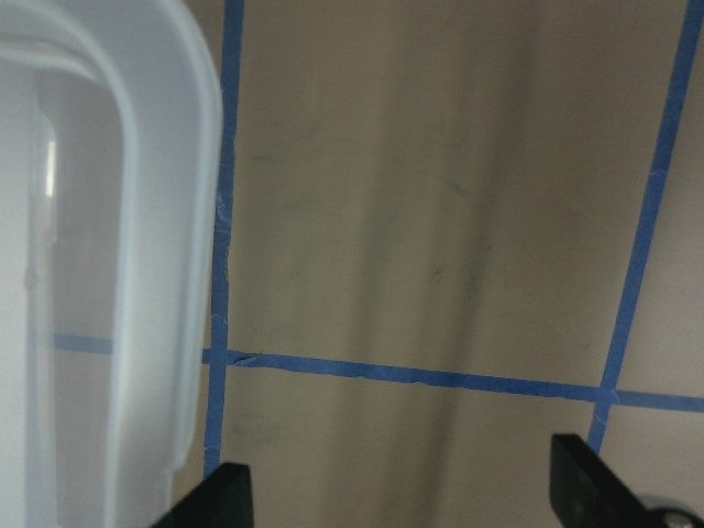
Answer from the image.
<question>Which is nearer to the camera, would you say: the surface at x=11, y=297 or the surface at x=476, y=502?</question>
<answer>the surface at x=11, y=297</answer>
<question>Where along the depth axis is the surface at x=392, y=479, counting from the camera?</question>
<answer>~32.6 cm</answer>
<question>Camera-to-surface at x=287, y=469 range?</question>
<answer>~32.4 cm</answer>
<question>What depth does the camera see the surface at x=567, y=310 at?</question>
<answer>~29.9 cm</answer>
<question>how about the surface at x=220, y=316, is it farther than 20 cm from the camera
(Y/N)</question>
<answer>Y</answer>
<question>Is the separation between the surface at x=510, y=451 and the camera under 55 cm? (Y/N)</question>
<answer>Y</answer>
